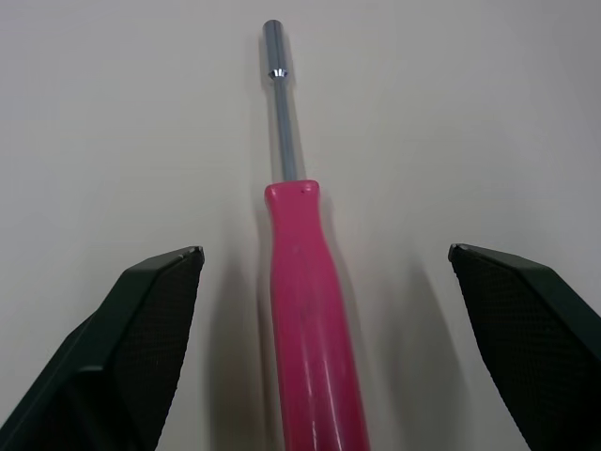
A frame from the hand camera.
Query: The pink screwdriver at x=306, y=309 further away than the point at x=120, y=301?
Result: yes
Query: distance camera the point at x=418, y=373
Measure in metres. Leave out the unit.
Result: 0.108
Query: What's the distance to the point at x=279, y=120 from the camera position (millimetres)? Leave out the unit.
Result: 147
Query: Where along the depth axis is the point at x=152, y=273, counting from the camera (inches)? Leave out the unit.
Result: 2.9
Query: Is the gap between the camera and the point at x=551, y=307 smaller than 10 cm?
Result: yes
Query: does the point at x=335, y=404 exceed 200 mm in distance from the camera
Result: no
